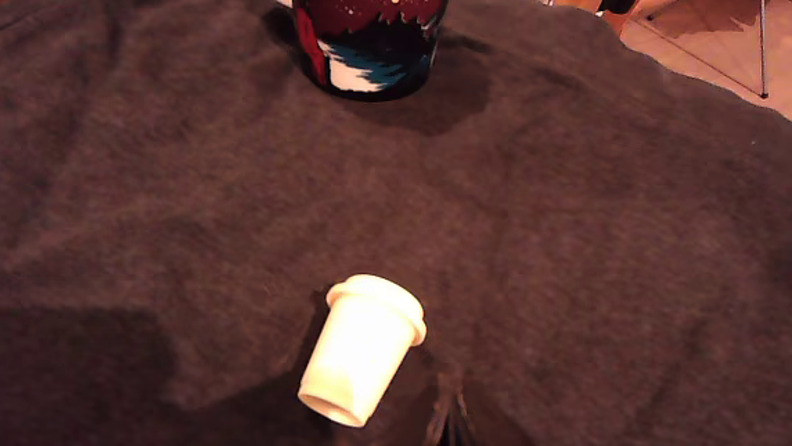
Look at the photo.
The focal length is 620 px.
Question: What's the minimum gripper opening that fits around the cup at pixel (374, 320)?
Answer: 2.8cm

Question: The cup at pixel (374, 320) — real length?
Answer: 4.9cm

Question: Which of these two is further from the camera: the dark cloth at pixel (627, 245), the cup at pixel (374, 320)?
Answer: The dark cloth

